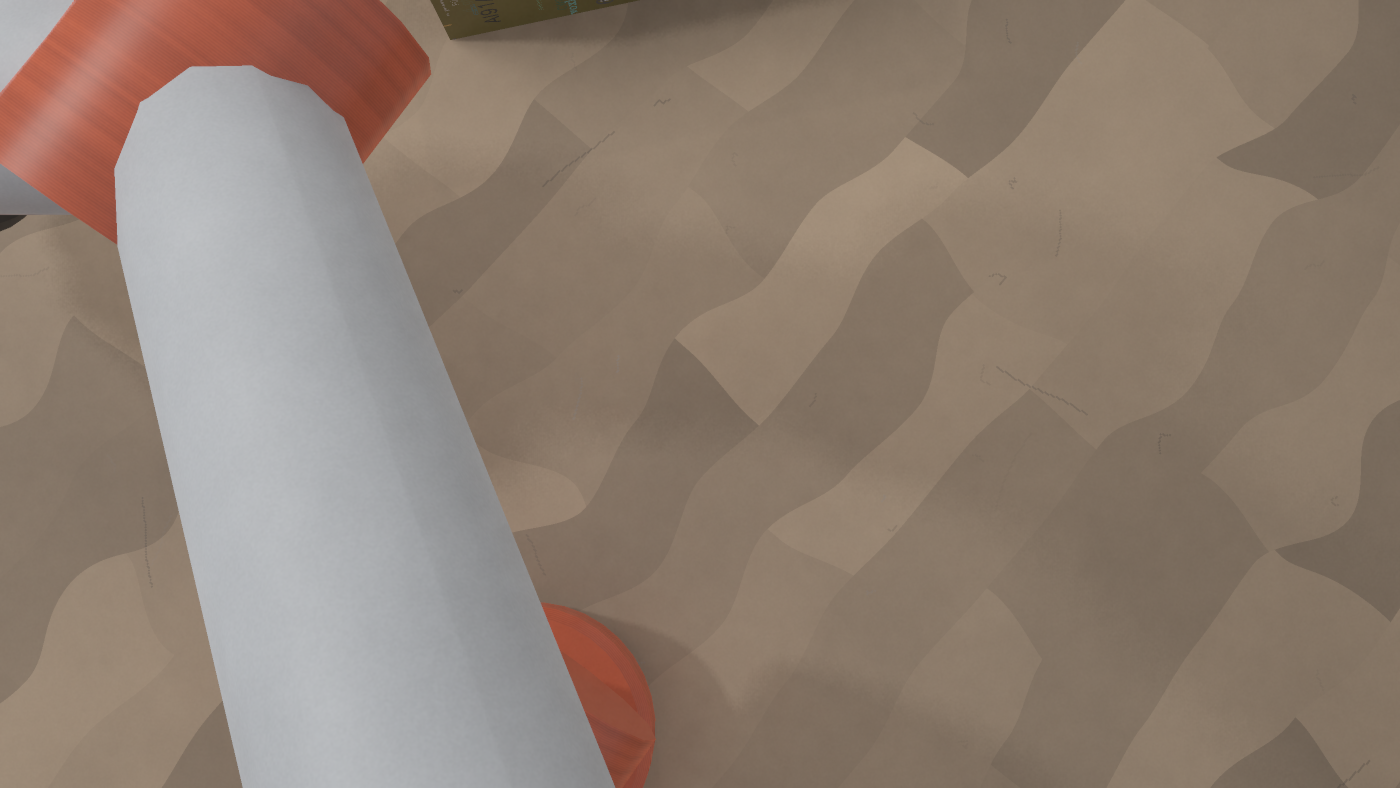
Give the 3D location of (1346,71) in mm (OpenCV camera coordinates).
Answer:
(273, -136, 513)

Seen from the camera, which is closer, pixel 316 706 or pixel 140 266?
pixel 316 706

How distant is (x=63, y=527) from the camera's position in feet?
1.614

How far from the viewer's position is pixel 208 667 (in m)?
0.484

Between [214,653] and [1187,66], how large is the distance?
45.7 centimetres

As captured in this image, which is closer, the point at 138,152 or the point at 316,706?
the point at 316,706

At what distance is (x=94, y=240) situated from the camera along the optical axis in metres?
0.508

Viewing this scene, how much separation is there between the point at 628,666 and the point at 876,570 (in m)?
0.108

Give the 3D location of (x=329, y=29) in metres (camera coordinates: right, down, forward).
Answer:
(-0.085, -0.084, 0.280)

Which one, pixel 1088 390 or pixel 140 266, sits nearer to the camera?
pixel 140 266

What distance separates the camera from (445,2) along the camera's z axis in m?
0.484

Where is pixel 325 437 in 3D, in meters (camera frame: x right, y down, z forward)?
(-0.066, 0.008, 0.214)

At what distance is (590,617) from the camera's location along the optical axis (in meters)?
0.480

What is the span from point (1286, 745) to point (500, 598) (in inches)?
15.41

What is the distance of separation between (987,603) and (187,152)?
1.138ft

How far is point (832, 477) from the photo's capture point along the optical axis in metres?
0.492

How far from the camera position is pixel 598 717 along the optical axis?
1.125 ft

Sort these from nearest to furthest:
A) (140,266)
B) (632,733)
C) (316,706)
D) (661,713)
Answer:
1. (316,706)
2. (140,266)
3. (632,733)
4. (661,713)

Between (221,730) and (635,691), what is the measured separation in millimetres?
170

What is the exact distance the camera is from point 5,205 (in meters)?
0.309

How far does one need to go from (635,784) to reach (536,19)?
31.3cm

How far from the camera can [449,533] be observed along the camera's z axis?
21.0cm

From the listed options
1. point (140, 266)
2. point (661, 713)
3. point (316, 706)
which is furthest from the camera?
point (661, 713)
